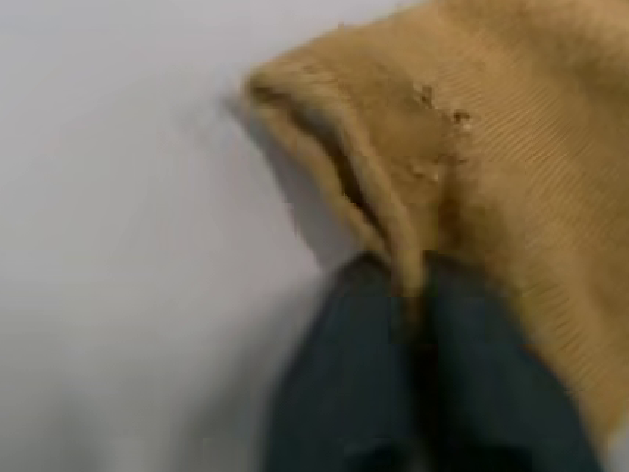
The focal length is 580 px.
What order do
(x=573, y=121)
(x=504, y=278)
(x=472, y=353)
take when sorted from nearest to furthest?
1. (x=472, y=353)
2. (x=504, y=278)
3. (x=573, y=121)

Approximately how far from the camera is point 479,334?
6.9cm

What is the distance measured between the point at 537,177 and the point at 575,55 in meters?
0.035

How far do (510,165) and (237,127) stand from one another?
5.1 centimetres

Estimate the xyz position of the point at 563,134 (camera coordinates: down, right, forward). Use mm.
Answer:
(-20, 49, 110)

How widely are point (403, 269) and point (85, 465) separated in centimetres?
5.2

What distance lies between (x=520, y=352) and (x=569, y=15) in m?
0.089

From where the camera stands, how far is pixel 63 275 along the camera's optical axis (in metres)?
0.096

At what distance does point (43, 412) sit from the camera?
0.085 metres

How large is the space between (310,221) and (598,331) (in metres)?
0.050

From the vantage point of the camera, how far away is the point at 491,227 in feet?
0.306

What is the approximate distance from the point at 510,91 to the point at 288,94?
44 mm

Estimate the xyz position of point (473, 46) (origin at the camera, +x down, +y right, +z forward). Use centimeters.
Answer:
(-4.0, 3.3, 11.9)

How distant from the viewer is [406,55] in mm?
110

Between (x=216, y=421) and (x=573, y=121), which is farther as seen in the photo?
(x=573, y=121)

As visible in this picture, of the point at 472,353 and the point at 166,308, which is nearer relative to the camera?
the point at 472,353

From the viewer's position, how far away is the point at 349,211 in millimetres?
96

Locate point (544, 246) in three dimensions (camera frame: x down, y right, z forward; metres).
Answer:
(0.002, 0.038, 0.093)

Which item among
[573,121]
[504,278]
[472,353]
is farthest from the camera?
[573,121]

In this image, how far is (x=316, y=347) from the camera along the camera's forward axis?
0.227 feet

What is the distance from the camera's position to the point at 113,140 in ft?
0.366

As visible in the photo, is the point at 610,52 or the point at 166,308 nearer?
the point at 166,308

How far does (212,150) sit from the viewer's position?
10.9 cm
